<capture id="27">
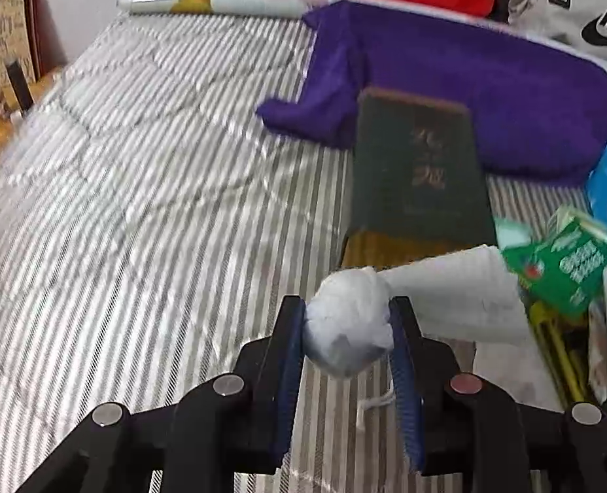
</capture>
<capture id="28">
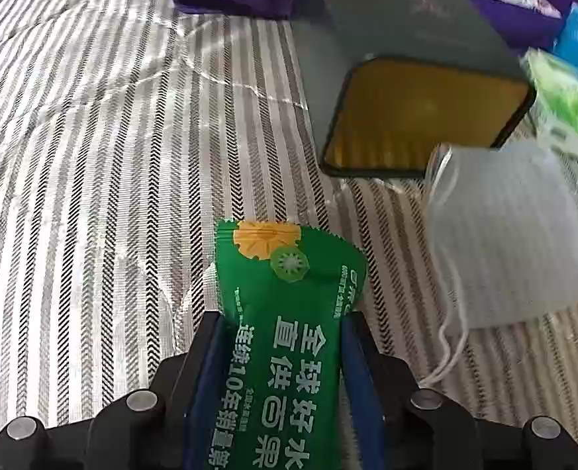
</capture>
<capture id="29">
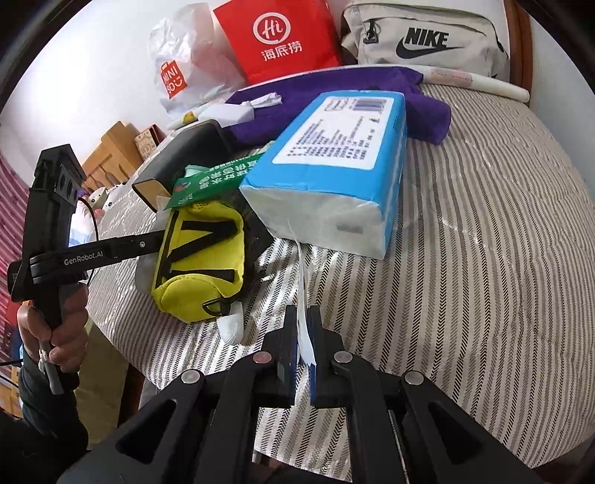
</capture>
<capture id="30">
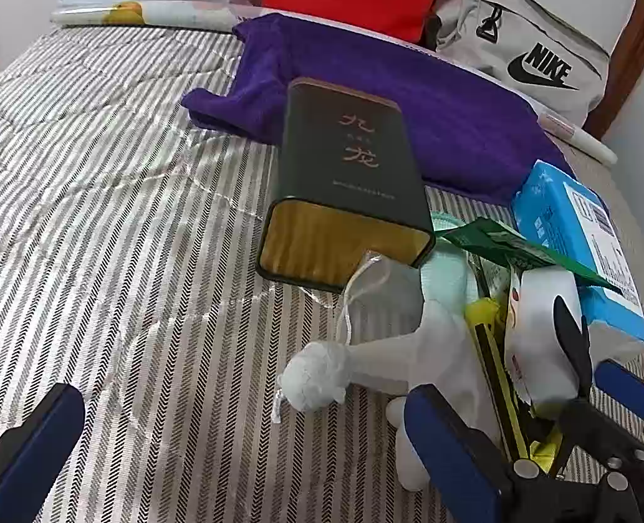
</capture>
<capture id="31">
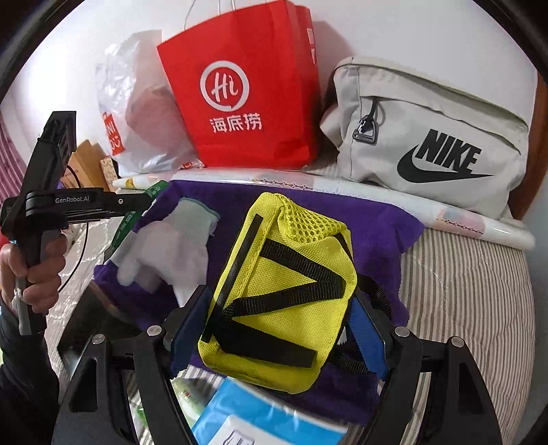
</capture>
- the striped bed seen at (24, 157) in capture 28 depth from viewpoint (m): 0.15
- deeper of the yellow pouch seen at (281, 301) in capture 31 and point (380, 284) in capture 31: point (380, 284) in capture 31
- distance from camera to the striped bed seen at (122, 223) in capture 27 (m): 0.25
